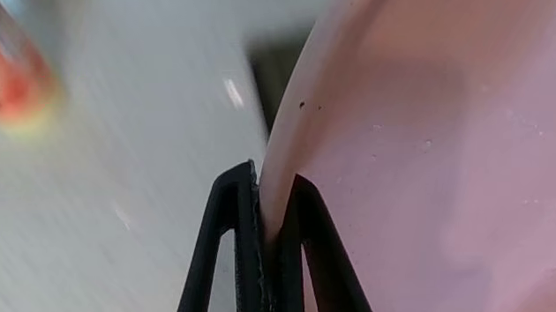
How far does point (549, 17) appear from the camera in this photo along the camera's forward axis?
17.6 cm

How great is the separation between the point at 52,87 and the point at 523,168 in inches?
11.58

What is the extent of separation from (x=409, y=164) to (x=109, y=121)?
24.8 cm

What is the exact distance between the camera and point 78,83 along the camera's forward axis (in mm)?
385

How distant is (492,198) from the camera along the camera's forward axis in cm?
19.6

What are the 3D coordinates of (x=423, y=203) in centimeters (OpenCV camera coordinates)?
(4.3, 1.5, 18.0)

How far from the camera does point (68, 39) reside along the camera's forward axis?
403 mm

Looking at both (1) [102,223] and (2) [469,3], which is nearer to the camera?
(2) [469,3]

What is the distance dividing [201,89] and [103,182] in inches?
3.42

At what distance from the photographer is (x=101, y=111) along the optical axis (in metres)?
0.374

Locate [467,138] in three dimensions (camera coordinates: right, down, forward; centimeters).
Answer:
(5.5, -0.4, 18.0)

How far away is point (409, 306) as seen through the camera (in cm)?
19.2

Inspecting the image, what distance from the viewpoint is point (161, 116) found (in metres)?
0.367

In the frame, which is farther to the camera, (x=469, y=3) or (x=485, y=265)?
(x=485, y=265)

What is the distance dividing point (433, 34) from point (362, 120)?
1.10 inches

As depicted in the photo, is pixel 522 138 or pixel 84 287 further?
pixel 84 287

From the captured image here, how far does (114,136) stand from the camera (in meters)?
0.364
